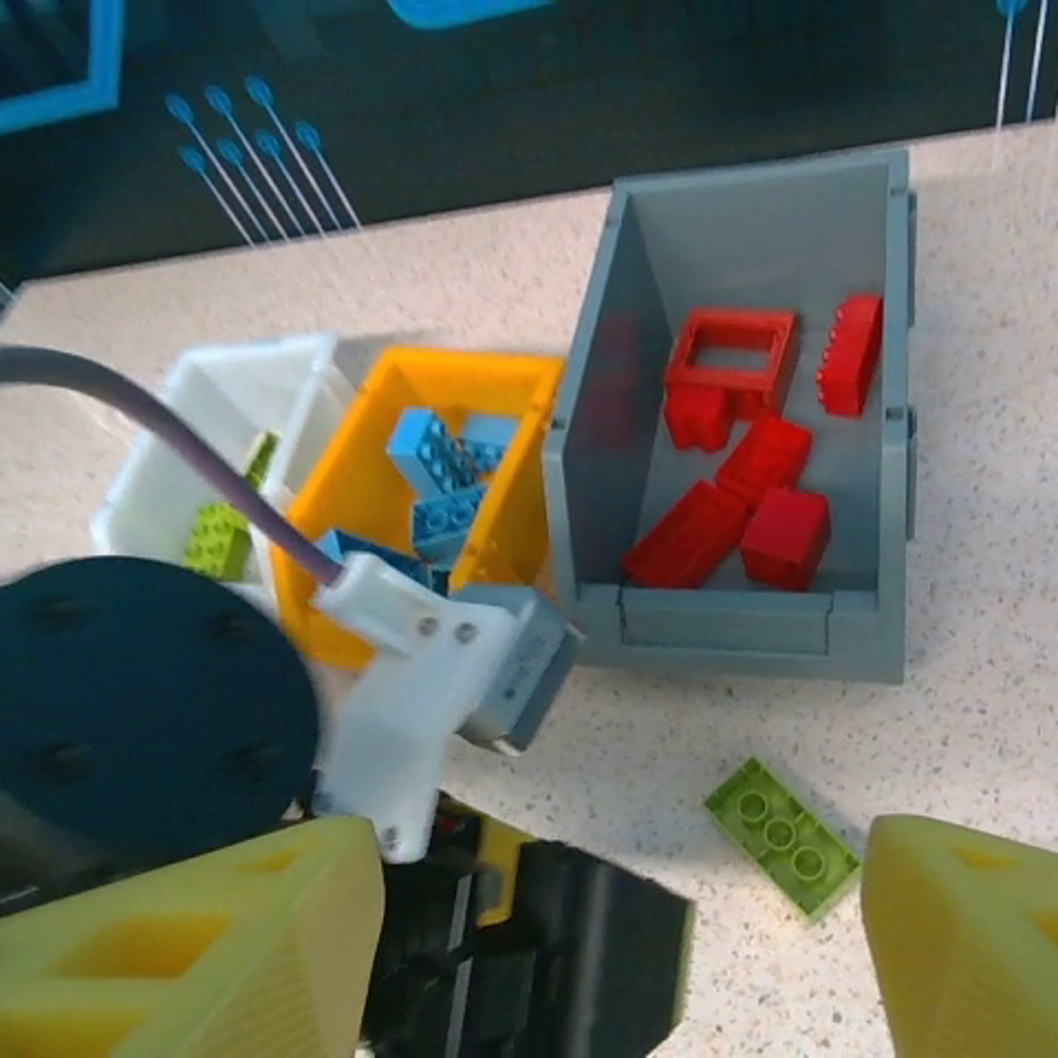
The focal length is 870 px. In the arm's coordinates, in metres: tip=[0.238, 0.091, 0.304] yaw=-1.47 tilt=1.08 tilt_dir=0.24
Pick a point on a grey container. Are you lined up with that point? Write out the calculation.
Grey container: pixel (812, 232)
Spot straight below the gripper: (814, 1051)
Gap right in the image ≈ 0.056 m
Gap up in the image ≈ 0.374 m
Image right, in the arm's axes = (cos(yaw), sin(yaw)) = (cos(-1.47), sin(-1.47)) = (0.101, -0.995)
Image up, in the arm's axes = (-sin(yaw), cos(yaw)) = (0.995, 0.101)
Move = gap right × image right + gap up × image up = 0.056 × (0.101, -0.995) + 0.374 × (0.995, 0.101) = (0.378, -0.018) m
Target = tip + move = (0.238, 0.091) + (0.378, -0.018) = (0.616, 0.073) m
Distance to move = √(0.378² + (-0.018)²) = 0.378 m
Lined up (within 0.02 m)? 0.378 ≥ 0.02, so no
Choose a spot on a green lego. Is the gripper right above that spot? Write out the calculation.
Green lego: pixel (759, 814)
Spot straight below the gripper: (814, 1051)
Gap right in the image ≈ -0.010 m
Gap up in the image ≈ 0.087 m
Image right, in the arm's axes = (cos(yaw), sin(yaw)) = (cos(-1.47), sin(-1.47)) = (0.101, -0.995)
Image up, in the arm's axes = (-sin(yaw), cos(yaw)) = (0.995, 0.101)
Move = gap right × image right + gap up × image up = -0.010 × (0.101, -0.995) + 0.087 × (0.995, 0.101) = (0.086, 0.019) m
Target = tip + move = (0.238, 0.091) + (0.086, 0.019) = (0.324, 0.110) m
Distance to move = √(0.086² + 0.019²) = 0.088 m
Lined up (within 0.02 m)? 0.088 ≥ 0.02, so no
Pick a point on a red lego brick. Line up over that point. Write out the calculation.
Red lego brick: pixel (695, 538)
Spot straight below the gripper: (814, 1051)
Gap right in the image ≈ -0.027 m
Gap up in the image ≈ 0.226 m
Image right, in the arm's axes = (cos(yaw), sin(yaw)) = (cos(-1.47), sin(-1.47)) = (0.101, -0.995)
Image up, in the arm's axes = (-sin(yaw), cos(yaw)) = (0.995, 0.101)
Move = gap right × image right + gap up × image up = -0.027 × (0.101, -0.995) + 0.226 × (0.995, 0.101) = (0.222, 0.050) m
Target = tip + move = (0.238, 0.091) + (0.222, 0.050) = (0.460, 0.141) m
Distance to move = √(0.222² + 0.050²) = 0.228 m
Lined up before the move (within 0.02 m)? 0.228 ≥ 0.02, so no
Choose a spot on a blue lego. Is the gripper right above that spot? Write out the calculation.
Blue lego: pixel (424, 452)
Spot straight below the gripper: (814, 1051)
Gap right in the image ≈ -0.167 m
Gap up in the image ≈ 0.283 m
Image right, in the arm's axes = (cos(yaw), sin(yaw)) = (cos(-1.47), sin(-1.47)) = (0.101, -0.995)
Image up, in the arm's axes = (-sin(yaw), cos(yaw)) = (0.995, 0.101)
Move = gap right × image right + gap up × image up = -0.167 × (0.101, -0.995) + 0.283 × (0.995, 0.101) = (0.265, 0.195) m
Target = tip + move = (0.238, 0.091) + (0.265, 0.195) = (0.503, 0.286) m
Distance to move = √(0.265² + 0.195²) = 0.329 m
Lined up (within 0.02 m)? 0.329 ≥ 0.02, so no
